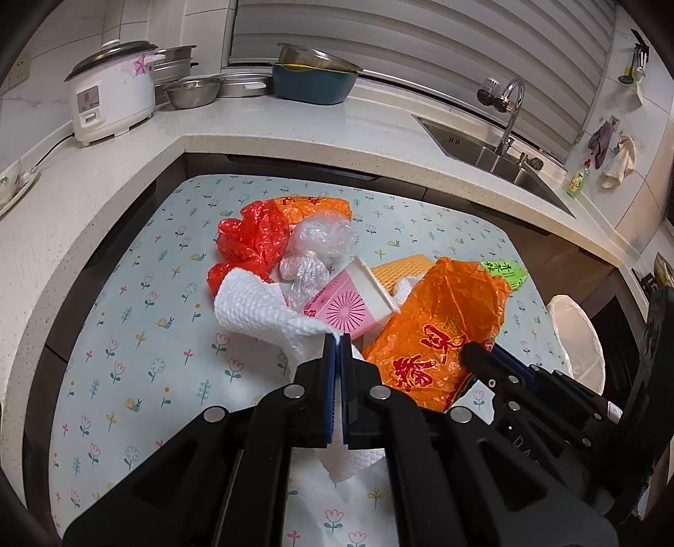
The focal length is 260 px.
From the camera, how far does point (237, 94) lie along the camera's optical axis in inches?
23.44

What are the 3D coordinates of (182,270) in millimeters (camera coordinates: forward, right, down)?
(281, -192, -3)

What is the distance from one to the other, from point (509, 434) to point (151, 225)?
0.463 m

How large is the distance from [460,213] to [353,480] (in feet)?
1.641

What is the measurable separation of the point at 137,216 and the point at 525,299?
0.647 meters

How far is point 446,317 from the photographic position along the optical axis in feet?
0.595

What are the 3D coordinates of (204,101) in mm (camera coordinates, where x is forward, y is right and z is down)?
(523, -363, -468)

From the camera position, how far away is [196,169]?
0.449 metres

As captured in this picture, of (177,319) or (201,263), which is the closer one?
(177,319)

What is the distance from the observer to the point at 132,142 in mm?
353

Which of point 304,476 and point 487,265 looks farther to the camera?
point 487,265

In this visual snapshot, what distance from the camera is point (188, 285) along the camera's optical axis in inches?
10.58

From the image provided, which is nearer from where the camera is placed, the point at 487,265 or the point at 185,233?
the point at 185,233

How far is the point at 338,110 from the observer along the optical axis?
0.621 meters

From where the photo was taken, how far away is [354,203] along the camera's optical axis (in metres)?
0.433

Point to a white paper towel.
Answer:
(261,312)

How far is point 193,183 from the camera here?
41.1 centimetres

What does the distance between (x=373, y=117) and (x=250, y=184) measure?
432 mm
